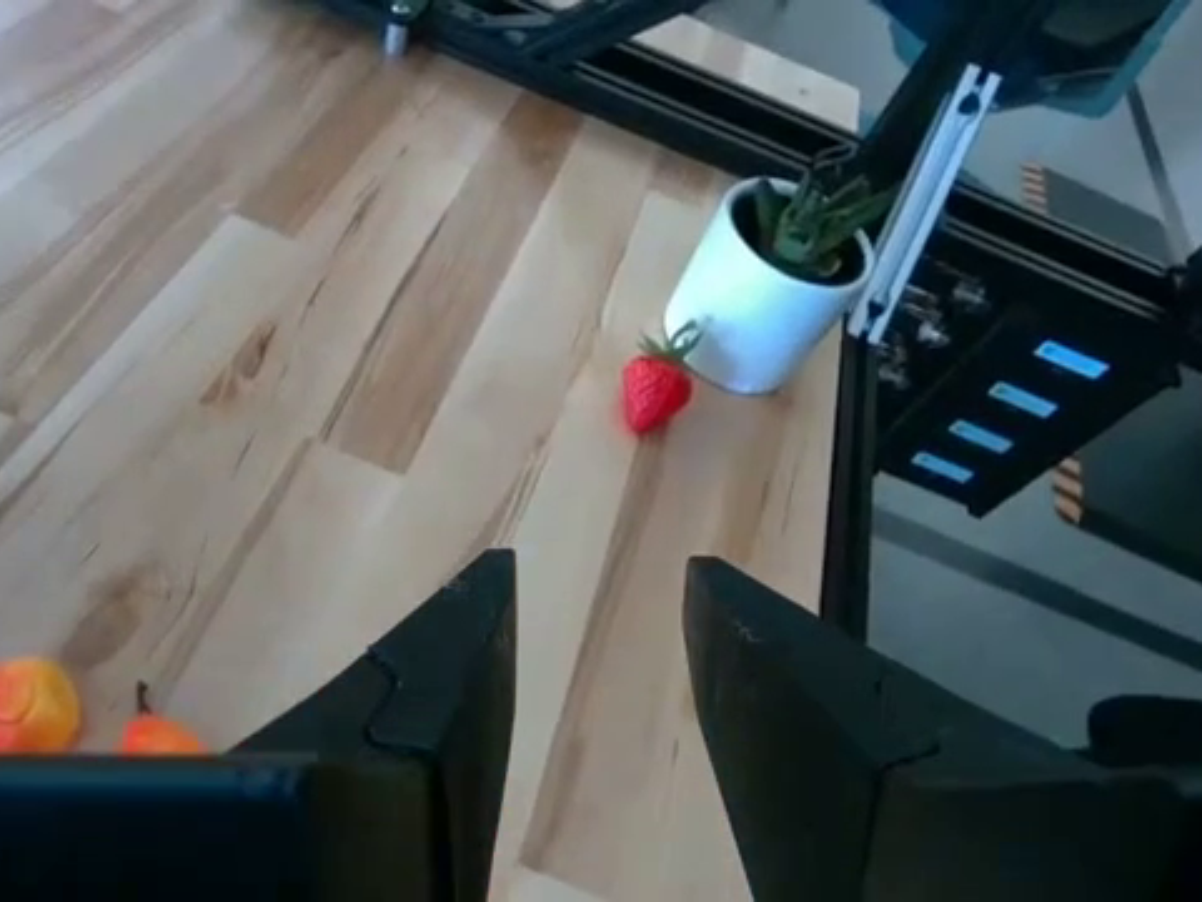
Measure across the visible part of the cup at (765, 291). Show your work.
Physical size ≈ 7.0 cm
Edges: (700, 246), (825, 334)
Size in the image = √((825 − 700)² + (334 − 246)²) = 153 px
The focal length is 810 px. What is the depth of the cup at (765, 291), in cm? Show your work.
Distance = focal length × physical size / size in the image = 810 × 7.0 / 153 = 37.1 cm
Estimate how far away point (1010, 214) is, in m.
0.530
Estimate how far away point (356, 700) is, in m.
0.065
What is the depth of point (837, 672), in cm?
7.1
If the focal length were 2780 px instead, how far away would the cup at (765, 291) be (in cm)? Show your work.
Distance = focal length × physical size / size in the image = 2780 × 7.0 / 153 = 127.2 cm
